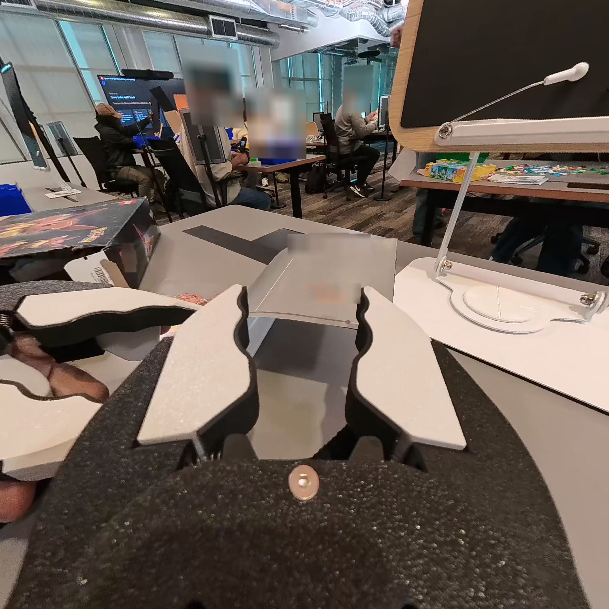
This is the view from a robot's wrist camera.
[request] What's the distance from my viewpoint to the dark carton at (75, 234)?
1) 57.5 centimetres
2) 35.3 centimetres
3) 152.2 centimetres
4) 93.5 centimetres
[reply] 2)
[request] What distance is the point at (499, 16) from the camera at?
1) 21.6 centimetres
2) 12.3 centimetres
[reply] 1)
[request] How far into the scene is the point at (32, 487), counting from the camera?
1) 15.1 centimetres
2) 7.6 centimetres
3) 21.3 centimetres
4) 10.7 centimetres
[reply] 4)
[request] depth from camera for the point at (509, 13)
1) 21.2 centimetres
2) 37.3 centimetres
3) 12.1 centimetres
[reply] 1)
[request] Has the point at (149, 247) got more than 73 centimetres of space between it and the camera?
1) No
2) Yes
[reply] 1)
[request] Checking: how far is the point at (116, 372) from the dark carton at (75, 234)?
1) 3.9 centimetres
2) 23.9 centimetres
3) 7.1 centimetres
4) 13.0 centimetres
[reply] 2)
